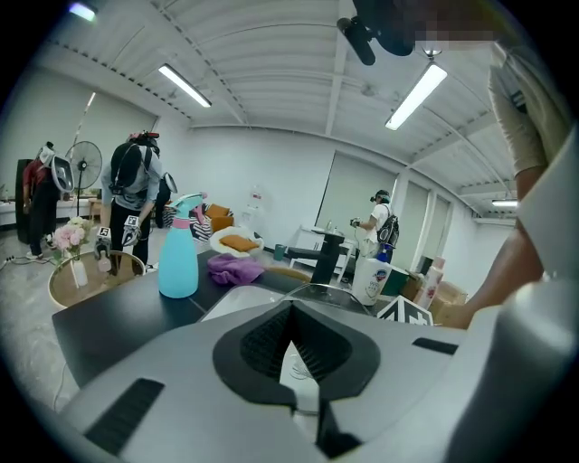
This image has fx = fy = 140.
Q1. Is the point at column 365, row 119 nearer than 1 m to the camera or not? (yes/no)
A1. No

Q2. Where along the depth axis is the point at column 304, row 217, counting from the camera, in m? Round it.
A2. About 2.9 m

Q3. For this image, determine the depth of the point at column 238, row 150. [m] Round it.
A3. About 2.9 m

